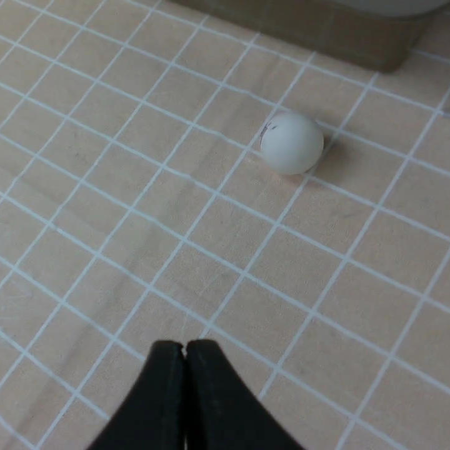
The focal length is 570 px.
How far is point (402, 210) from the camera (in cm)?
35.0
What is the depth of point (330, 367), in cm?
32.1
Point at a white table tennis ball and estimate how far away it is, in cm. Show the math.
Pixel: (292, 136)
Edges: (260, 143), (323, 143)
Size in pixels = 323 - 260 = 63 px
Actual size ~ 3.9 cm
Distance from the camera = focal length * actual size / size in pixels = 570 * 3.9 / 63 = 35.3 cm
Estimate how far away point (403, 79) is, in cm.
39.0
